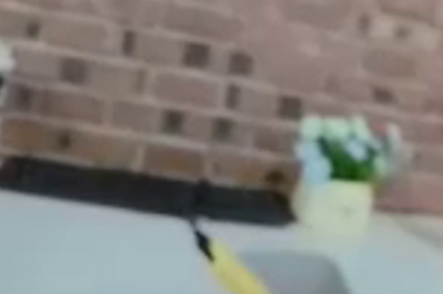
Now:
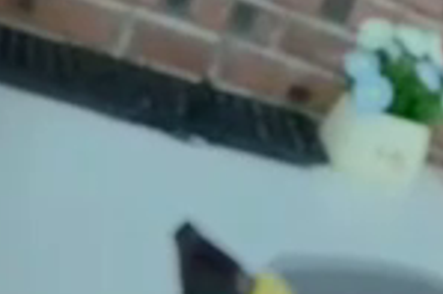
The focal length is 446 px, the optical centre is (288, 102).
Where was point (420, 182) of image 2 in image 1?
[373, 225]
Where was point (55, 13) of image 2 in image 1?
[86, 146]
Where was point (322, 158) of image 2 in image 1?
[294, 220]
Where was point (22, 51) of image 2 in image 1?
[73, 178]
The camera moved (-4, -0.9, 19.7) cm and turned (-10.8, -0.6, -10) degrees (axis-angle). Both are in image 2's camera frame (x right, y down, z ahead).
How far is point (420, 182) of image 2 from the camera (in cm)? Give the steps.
Match in image 1: (373, 225)
Lens distortion: small
Corrected for the turn = (373, 225) rotated by (10.8, 0.6, 10) degrees = (360, 151)
Shift in x = 360 − 420 = -60 px
Pixels from centre = 360 − 288 = 72 px
Depth = (focal length × move right − pixels from centre × move ahead) / shift = (446 × (-4) − 72 × 19.7) / (-60) = (-1784 − 1418.4) / (-60) = -3202.4 / (-60) = 53.4 cm
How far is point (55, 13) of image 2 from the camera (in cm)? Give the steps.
Match in image 1: (86, 146)
Lens distortion: too large to triangulate
Depth by eye ≈ 47.8 cm
